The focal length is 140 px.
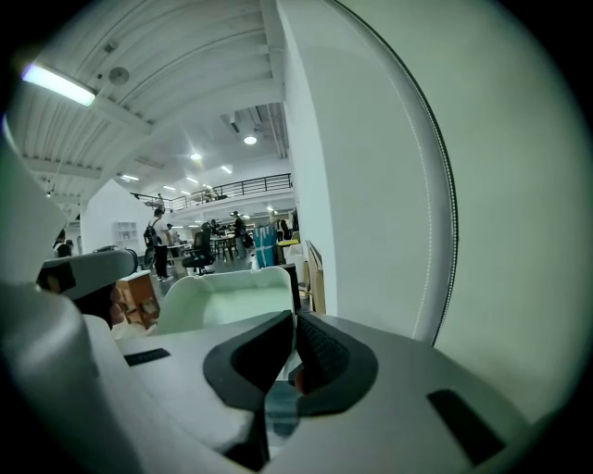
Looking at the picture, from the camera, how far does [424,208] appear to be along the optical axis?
0.16 metres

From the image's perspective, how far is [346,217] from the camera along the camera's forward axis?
166mm

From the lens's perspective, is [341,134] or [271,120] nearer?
[341,134]

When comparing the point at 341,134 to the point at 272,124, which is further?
the point at 272,124

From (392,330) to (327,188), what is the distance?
255 mm

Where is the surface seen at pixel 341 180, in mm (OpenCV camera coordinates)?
(56, -71, 162)

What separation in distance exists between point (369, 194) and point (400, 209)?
0.05m

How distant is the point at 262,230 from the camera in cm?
283.6

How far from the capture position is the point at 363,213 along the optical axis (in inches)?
6.50

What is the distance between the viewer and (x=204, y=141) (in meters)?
4.58

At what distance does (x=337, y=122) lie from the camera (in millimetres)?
155

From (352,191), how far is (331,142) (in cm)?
7.1

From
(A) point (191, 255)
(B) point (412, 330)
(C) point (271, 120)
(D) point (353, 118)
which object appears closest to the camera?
(D) point (353, 118)

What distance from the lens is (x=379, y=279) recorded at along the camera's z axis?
0.17m

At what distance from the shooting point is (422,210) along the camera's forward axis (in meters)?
0.16

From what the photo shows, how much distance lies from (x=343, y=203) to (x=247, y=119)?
21.714ft

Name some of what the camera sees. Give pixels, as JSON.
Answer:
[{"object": "soap dish", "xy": [227, 297]}]

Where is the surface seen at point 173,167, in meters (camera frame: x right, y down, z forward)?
(-5.986, -3.466, 5.047)
